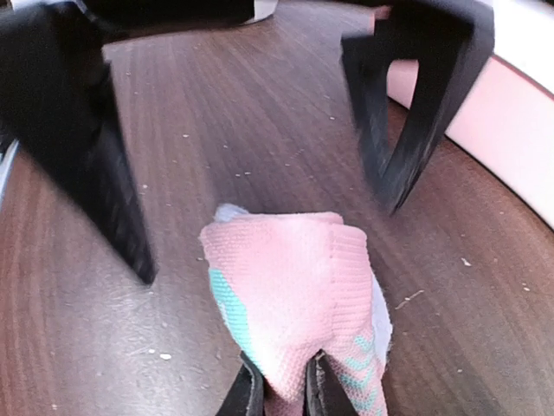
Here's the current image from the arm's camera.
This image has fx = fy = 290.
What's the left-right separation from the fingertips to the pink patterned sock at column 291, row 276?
0.1 cm to the right
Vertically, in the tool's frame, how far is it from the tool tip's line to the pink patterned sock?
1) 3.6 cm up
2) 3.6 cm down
1) 3.6 cm up
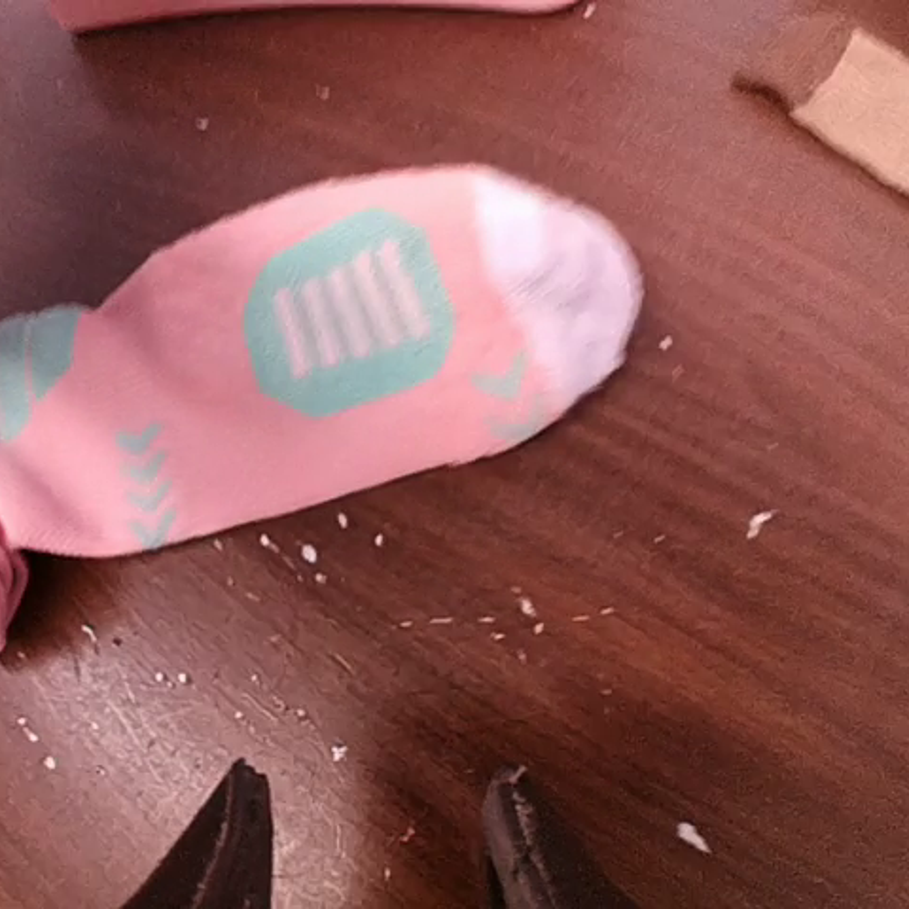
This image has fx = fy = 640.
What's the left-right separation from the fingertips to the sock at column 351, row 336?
0.5 cm to the left
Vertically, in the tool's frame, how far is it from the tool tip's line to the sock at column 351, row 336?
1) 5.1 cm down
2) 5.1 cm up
2) 5.1 cm up
